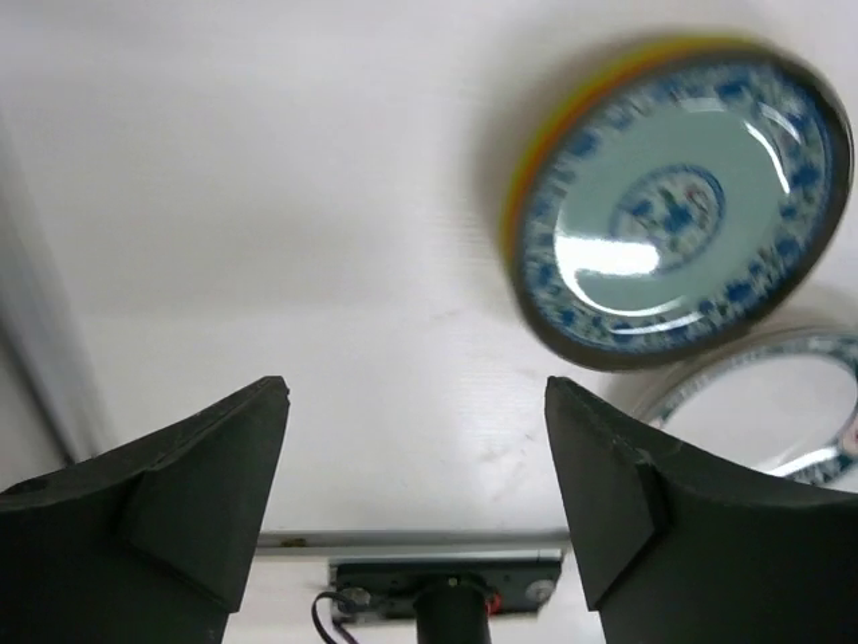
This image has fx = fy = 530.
what's the forward distance to the blue-rimmed plate located at (x=770, y=417) from the fingertips along the tool axis
(Unit: cm) Just the number.
=> 9.6
How far would the fingers have to move in a straight line to touch the teal plate located at (x=684, y=213), in cm? Just the number.
=> 16.1
Side offset from my fingertips to the blue-rimmed plate located at (x=770, y=417), in cm?
=> right by 23.9
